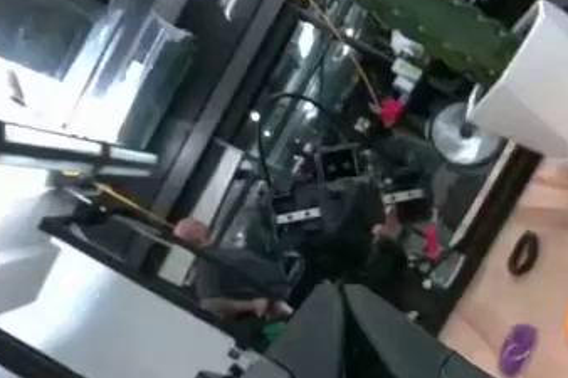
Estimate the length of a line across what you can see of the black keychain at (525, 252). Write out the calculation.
Actual size ~ 5.3 cm
Opposite edges: (514, 274), (535, 233)
Size in pixels = sqrt((535 - 514)**2 + (274 - 233)**2) = 46 px
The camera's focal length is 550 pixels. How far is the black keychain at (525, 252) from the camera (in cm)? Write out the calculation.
Depth = focal length * actual size / size in pixels = 550 * 5.3 / 46 = 63.4 cm
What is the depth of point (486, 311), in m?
0.65
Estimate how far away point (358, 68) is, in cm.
387.7
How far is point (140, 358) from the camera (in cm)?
261.1
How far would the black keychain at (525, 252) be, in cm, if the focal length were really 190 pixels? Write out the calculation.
Depth = focal length * actual size / size in pixels = 190 * 5.3 / 46 = 21.9 cm
